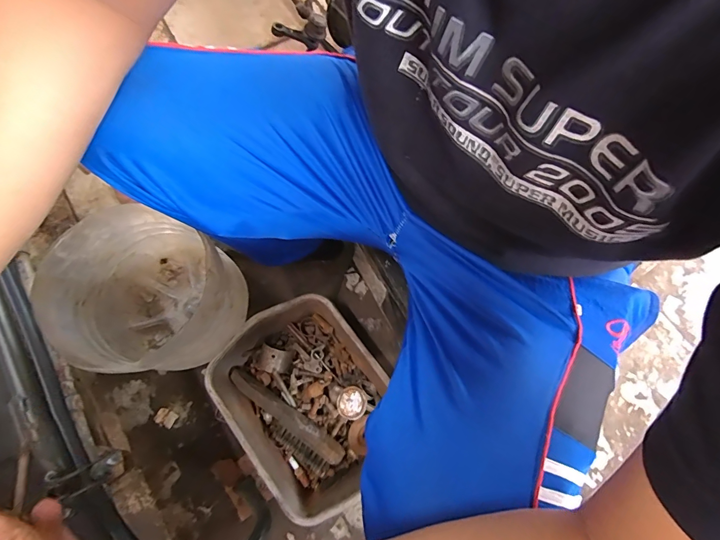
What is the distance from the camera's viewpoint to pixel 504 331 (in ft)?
1.062

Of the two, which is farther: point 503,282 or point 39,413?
point 39,413

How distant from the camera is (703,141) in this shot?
14.7cm

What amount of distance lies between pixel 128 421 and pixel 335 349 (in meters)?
0.421

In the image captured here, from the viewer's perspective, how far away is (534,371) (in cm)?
30.2

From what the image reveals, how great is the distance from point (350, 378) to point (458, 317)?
423mm

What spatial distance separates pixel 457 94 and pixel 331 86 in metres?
0.197

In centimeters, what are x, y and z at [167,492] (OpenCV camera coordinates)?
(-35.5, 40.9, 68.2)

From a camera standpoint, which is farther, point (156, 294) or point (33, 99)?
point (156, 294)

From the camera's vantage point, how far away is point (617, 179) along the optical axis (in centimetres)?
18.8

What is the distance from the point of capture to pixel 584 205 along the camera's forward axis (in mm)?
215

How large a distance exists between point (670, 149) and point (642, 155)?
0.012 metres

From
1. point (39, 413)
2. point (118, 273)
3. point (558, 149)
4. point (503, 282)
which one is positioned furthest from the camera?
point (118, 273)

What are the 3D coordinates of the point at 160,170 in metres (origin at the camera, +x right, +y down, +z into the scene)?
(-0.181, -0.090, 0.335)

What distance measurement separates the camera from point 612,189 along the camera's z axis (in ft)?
0.632

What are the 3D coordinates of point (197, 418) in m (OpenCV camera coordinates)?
(-0.317, 0.290, 0.720)

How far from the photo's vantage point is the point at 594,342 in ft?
1.095

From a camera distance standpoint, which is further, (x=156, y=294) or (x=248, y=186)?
(x=156, y=294)

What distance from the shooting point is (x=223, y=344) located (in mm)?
661

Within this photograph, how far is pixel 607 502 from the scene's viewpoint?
0.679 ft

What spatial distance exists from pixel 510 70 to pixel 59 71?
295mm

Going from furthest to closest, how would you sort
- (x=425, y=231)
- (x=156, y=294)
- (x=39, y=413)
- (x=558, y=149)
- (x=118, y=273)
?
(x=156, y=294), (x=118, y=273), (x=39, y=413), (x=425, y=231), (x=558, y=149)

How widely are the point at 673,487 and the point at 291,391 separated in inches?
23.48
